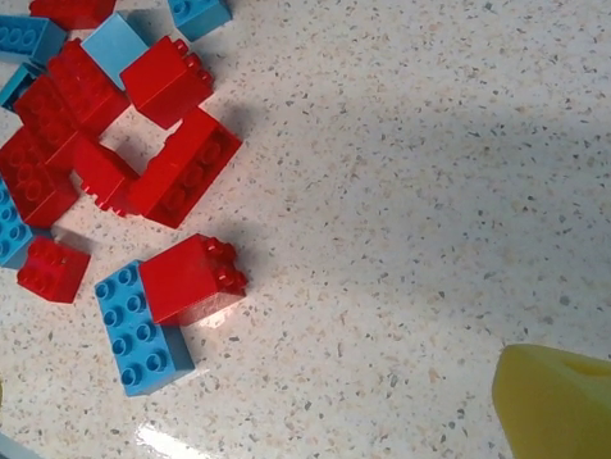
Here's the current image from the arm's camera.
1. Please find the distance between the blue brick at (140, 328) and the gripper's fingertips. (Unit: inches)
approx. 7 inches
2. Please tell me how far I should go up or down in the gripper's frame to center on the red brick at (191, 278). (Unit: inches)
3 inches down
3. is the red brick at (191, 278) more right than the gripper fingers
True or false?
false
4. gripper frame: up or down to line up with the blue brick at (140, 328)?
down
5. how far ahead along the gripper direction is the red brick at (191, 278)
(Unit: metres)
approx. 0.13 metres
